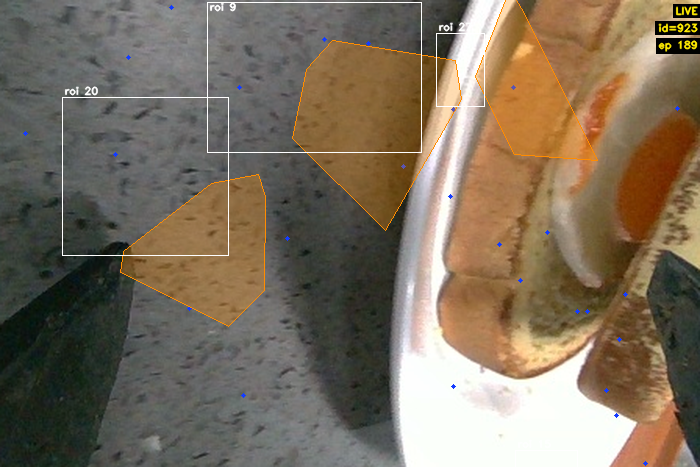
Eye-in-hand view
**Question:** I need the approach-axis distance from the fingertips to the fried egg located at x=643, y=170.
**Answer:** The fried egg located at x=643, y=170 lies ahead of the gripper tips, along the gripper axis, by 53 mm.

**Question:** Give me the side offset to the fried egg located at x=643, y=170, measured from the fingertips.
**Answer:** The sideways correction needed to align the end effector with the fried egg located at x=643, y=170 is 68 mm right.

